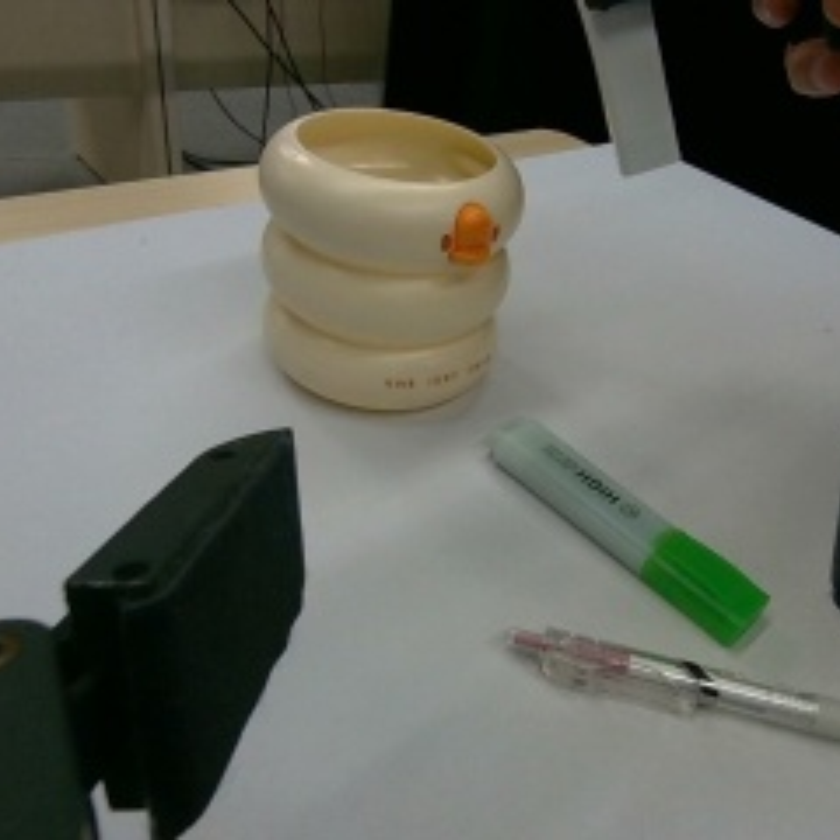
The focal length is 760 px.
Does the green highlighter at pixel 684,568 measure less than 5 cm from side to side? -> Yes
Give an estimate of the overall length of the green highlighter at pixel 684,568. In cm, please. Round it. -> 12 cm
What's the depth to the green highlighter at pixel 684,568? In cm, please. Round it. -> 26 cm
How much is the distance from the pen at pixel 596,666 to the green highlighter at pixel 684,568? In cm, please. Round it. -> 5 cm
